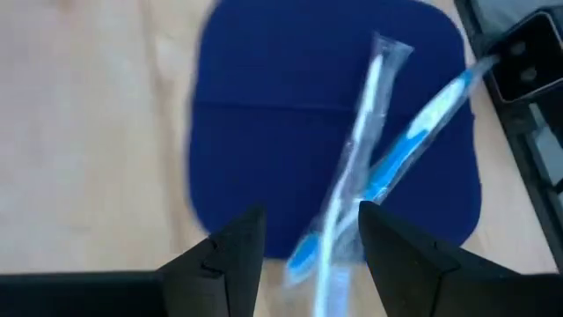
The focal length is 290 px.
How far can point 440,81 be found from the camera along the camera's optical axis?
0.662ft

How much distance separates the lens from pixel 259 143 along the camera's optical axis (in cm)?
18.5

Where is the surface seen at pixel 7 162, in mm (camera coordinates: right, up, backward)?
(-173, -1, -176)

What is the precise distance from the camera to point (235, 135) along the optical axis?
185mm

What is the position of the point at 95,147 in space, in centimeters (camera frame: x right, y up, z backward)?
(-12.1, 0.9, -18.1)

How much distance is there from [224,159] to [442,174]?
14.2 centimetres

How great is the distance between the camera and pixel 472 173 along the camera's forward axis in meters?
0.189

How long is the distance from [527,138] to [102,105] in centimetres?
29.4

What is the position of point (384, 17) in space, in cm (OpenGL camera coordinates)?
(7.5, 10.7, -21.0)

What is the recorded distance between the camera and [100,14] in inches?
7.94

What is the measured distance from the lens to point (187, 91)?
0.632 ft

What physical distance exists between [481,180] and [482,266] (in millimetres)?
160

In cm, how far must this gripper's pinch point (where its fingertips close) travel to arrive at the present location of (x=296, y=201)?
6.8

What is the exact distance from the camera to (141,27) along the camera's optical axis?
7.92 inches

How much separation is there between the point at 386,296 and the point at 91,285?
0.076 metres

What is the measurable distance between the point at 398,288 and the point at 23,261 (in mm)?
205

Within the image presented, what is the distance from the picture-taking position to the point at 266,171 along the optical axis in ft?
0.594

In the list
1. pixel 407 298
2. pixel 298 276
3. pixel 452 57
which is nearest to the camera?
pixel 407 298

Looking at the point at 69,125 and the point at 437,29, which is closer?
the point at 69,125

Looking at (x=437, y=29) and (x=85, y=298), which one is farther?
(x=437, y=29)

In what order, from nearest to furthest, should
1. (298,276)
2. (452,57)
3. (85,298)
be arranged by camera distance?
(85,298), (298,276), (452,57)

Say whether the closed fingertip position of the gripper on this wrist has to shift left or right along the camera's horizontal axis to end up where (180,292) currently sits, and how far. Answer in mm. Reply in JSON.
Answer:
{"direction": "left", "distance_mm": 25}

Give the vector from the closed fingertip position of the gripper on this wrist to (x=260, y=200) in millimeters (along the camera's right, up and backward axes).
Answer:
(-24, -5, -68)

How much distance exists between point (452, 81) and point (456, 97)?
0.013m

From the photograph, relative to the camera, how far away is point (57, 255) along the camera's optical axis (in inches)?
6.56

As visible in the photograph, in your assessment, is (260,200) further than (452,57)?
No

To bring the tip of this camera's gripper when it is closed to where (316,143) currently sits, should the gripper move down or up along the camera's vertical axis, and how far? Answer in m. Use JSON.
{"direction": "up", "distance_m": 0.030}
